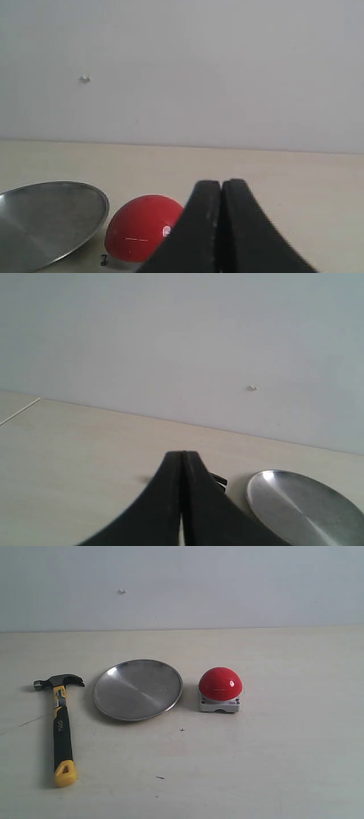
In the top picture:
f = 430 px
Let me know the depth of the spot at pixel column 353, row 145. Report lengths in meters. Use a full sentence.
Seen from the camera, the spot at pixel column 353, row 145 lies at a depth of 0.693 meters.

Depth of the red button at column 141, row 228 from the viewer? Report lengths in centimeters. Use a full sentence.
The estimated depth of the red button at column 141, row 228 from the camera is 45.8 centimeters.

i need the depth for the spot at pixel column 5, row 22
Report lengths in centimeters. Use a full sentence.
Measured from the camera, the spot at pixel column 5, row 22 is 80.4 centimeters away.

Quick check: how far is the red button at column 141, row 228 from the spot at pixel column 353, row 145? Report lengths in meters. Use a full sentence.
The estimated distance from the spot at pixel column 353, row 145 to the red button at column 141, row 228 is 0.404 meters.

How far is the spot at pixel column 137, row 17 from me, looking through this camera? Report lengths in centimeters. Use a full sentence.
The camera is separated from the spot at pixel column 137, row 17 by 71.6 centimeters.

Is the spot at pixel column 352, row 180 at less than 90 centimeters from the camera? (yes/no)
yes

